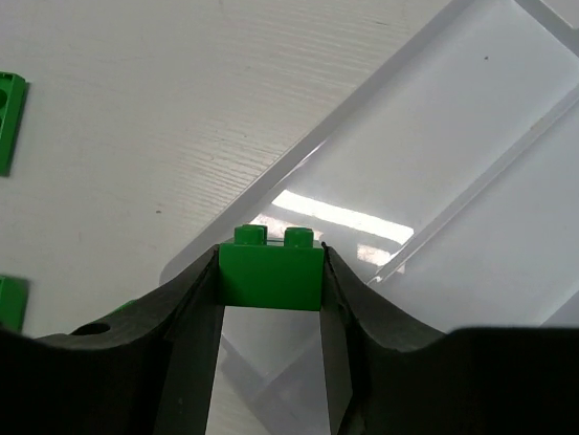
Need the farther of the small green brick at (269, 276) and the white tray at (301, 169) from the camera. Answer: white tray
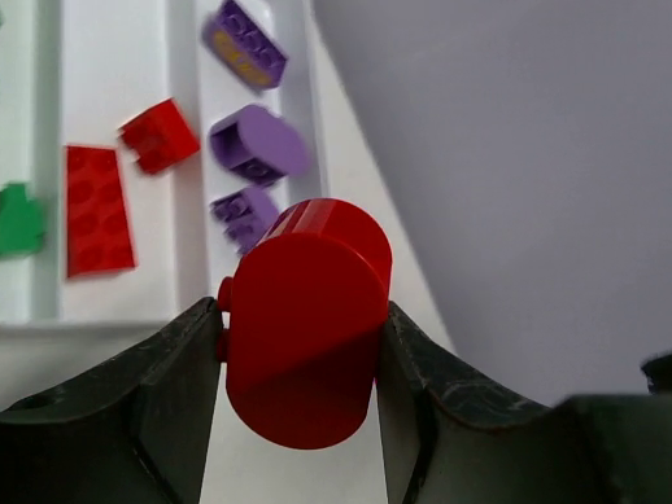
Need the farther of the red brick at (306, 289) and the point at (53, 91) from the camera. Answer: point at (53, 91)
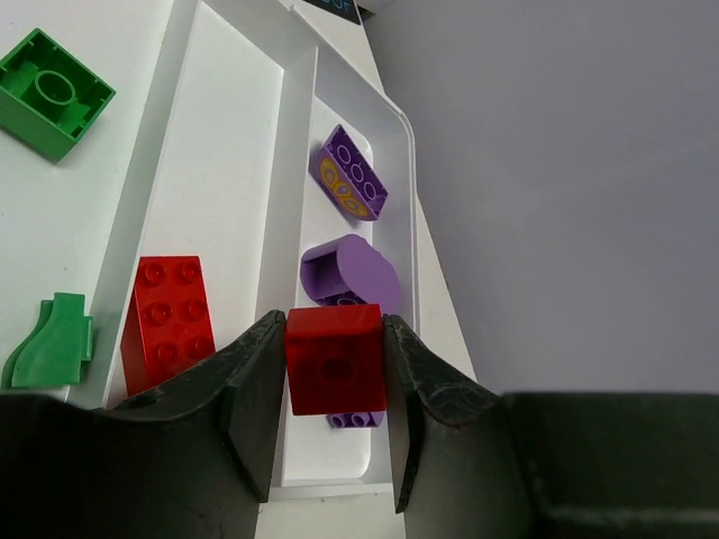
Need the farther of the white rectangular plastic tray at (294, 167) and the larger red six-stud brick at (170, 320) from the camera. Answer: white rectangular plastic tray
